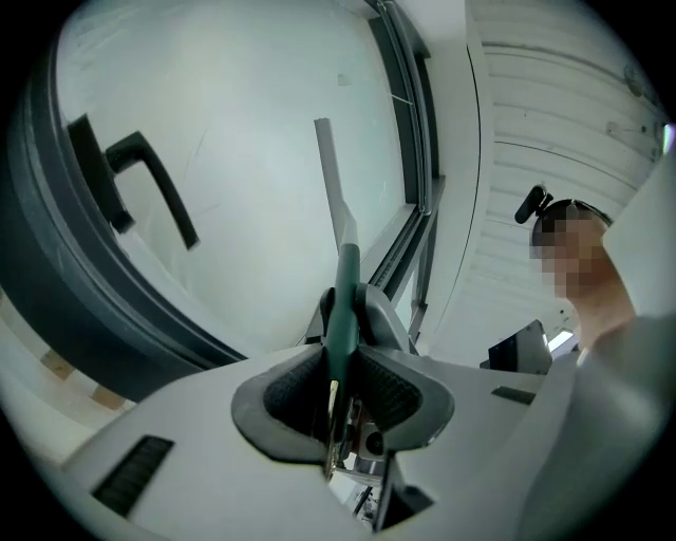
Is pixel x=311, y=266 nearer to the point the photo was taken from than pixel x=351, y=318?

no

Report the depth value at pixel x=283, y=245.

262 mm

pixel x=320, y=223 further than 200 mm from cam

yes

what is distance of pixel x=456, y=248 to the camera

1408 mm

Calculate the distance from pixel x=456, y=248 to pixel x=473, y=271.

405 mm

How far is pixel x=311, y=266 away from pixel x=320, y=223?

91 mm

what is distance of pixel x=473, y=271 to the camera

1493 mm

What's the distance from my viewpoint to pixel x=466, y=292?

1702 mm

